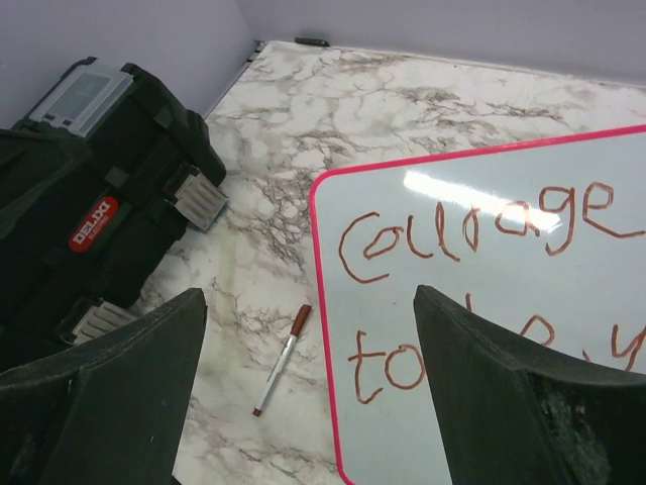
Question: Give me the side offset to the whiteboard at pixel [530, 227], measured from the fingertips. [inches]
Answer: About 6.8 inches to the right.

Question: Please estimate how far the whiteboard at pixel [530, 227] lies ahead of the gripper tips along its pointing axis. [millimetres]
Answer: Looks like 133 millimetres.

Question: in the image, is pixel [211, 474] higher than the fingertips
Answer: No.

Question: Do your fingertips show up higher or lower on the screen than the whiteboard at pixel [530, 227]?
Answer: The fingertips are lower in the shot.

